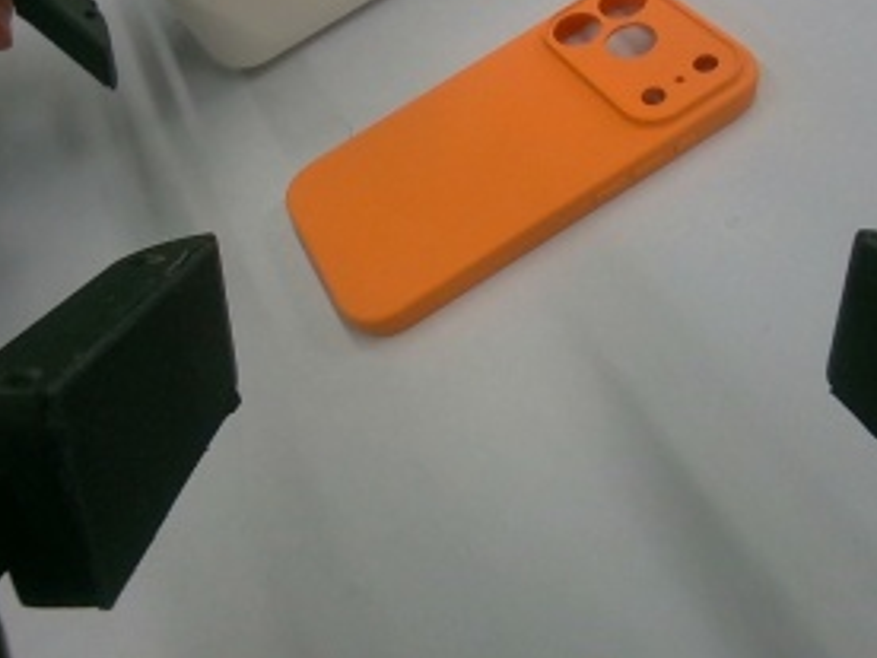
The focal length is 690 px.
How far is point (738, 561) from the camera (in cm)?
15.6
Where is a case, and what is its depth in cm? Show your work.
Position in the image: (525, 144)
Edge pixels: (320, 271), (708, 23)
Apparent span = sqrt((708 - 320)^2 + (271 - 23)^2) = 460 px
Actual span: about 14.9 cm
Depth = focal length * actual span / apparent span = 690 * 14.9 / 460 = 22.4 cm
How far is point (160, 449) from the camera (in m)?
0.076
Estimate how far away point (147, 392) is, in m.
0.075
